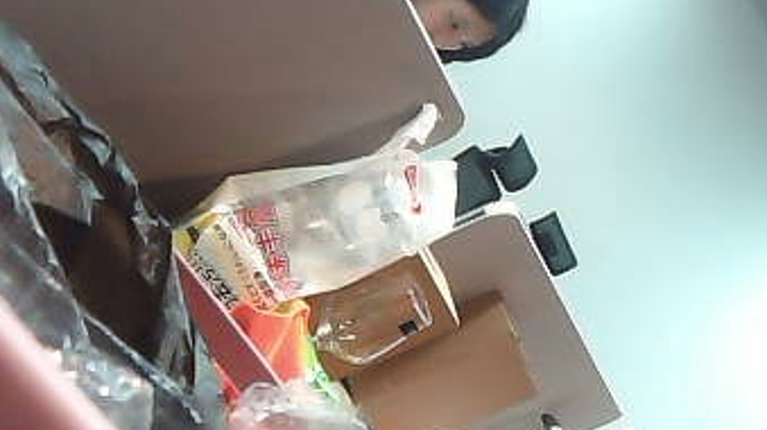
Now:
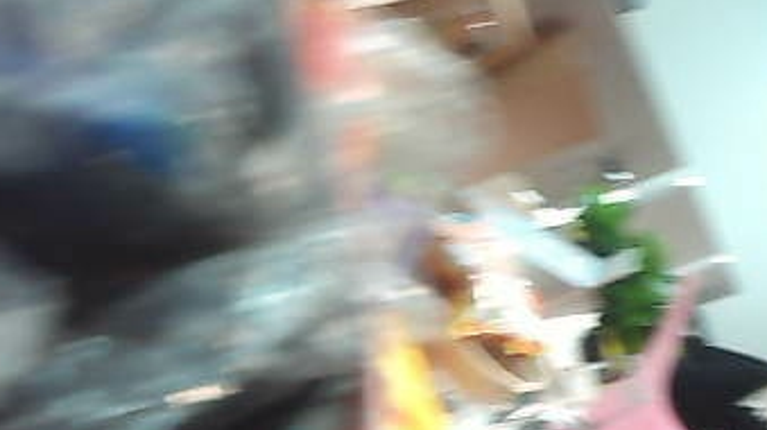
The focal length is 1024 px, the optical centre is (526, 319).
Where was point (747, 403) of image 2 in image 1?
out of view
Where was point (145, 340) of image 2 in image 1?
out of view
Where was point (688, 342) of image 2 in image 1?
out of view
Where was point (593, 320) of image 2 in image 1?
out of view
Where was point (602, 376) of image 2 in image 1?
out of view
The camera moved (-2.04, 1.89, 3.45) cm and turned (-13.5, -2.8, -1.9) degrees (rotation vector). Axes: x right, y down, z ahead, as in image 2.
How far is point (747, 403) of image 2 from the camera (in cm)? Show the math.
Same point in image 1: out of view, so can't triangulate
Depth: about 197.8 cm
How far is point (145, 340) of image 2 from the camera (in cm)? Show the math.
Same point in image 1: out of view, so can't triangulate
Depth: about 15.4 cm
